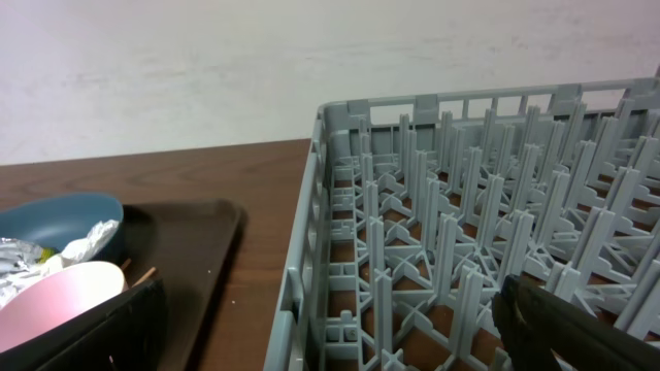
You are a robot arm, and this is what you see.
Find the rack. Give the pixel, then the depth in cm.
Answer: (465, 237), 32.9 cm
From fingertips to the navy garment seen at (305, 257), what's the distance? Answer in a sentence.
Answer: I can't find the navy garment in this picture.
